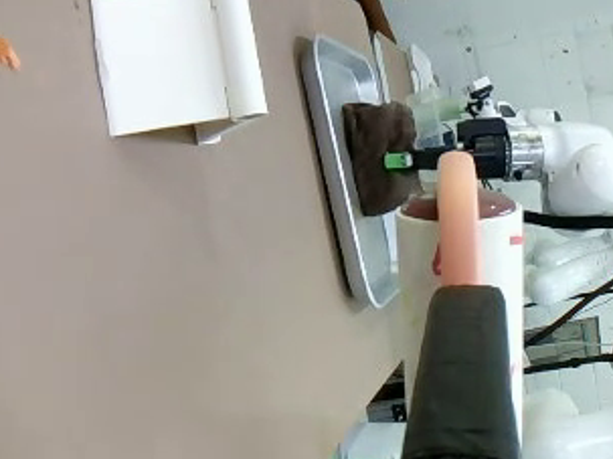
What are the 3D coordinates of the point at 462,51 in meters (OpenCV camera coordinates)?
(0.825, -0.987, 3.888)

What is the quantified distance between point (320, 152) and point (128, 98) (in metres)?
0.431

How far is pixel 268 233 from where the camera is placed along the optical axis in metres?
0.718

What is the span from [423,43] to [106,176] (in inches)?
145.48

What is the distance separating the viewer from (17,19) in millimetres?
409

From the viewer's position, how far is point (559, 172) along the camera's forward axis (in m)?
1.011

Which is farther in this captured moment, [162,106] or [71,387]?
[162,106]

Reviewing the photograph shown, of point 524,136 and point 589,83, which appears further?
point 589,83

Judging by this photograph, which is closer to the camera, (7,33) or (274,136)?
(7,33)

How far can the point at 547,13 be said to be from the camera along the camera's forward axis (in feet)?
12.214

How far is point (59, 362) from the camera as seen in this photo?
1.298 feet

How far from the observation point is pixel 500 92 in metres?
3.833

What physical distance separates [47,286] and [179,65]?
186 millimetres

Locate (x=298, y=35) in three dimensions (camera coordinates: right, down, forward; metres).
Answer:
(-0.014, -0.246, 0.914)

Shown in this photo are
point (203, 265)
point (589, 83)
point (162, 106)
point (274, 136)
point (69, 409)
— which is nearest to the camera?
point (69, 409)

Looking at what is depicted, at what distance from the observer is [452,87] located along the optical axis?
3.921 m

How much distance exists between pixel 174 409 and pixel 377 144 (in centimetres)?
62.7

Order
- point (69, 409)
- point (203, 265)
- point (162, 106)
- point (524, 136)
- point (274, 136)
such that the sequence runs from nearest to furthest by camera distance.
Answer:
point (69, 409) → point (162, 106) → point (203, 265) → point (274, 136) → point (524, 136)

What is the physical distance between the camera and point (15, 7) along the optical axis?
408 mm

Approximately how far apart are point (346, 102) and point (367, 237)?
203mm

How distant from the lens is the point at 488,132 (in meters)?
1.032

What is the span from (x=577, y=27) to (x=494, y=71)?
51.7 centimetres

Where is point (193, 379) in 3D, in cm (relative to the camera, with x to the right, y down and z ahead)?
(-8.5, 10.8, 53.2)
